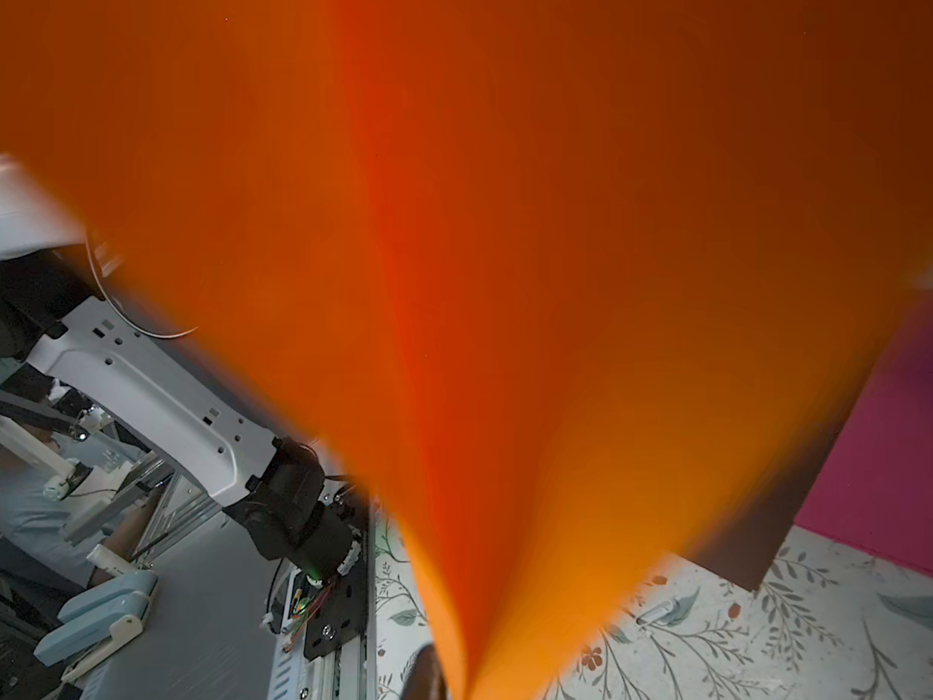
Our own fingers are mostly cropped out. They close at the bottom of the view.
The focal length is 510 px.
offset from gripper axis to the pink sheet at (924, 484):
right 10.4 inches / down 3.6 inches
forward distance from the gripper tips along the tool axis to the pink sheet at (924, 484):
7.0 inches
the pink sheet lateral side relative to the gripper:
right
